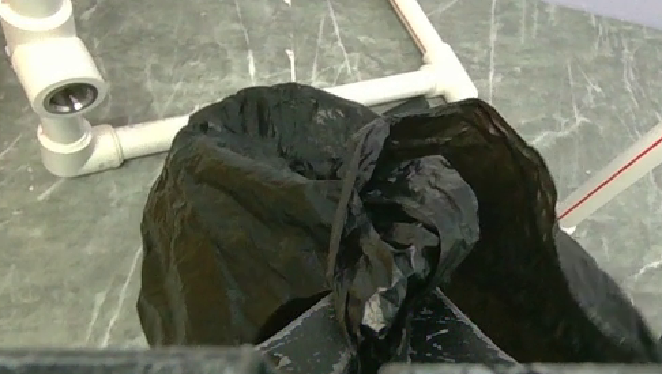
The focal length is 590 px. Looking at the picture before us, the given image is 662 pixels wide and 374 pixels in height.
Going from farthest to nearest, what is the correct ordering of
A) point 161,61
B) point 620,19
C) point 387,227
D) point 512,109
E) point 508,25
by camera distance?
1. point 620,19
2. point 508,25
3. point 512,109
4. point 161,61
5. point 387,227

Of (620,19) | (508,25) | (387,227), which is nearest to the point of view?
(387,227)

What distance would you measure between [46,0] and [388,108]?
334mm

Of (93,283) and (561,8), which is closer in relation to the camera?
(93,283)

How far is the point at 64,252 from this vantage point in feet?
1.47

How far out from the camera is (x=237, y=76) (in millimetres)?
563

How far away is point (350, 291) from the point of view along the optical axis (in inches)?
4.09

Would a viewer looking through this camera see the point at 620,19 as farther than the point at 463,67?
Yes

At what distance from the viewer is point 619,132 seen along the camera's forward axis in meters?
0.68

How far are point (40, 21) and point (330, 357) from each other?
1.010 ft

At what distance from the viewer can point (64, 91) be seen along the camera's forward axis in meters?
0.35

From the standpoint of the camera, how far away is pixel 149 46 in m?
0.55

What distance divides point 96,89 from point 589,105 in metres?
0.57

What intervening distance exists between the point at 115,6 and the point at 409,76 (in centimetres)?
27.8

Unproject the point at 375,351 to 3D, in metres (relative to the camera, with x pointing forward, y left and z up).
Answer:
(0.082, -0.006, -0.023)

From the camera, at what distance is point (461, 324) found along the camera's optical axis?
8.8cm

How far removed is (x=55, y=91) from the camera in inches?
13.13

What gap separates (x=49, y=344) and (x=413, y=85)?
37.7cm

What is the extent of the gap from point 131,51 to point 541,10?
51.4 cm

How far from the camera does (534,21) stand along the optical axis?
0.74 metres

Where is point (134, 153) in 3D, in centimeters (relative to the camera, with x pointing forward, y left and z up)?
(47.9, 14.8, 2.6)

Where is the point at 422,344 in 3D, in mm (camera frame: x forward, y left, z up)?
(81, -13, -22)
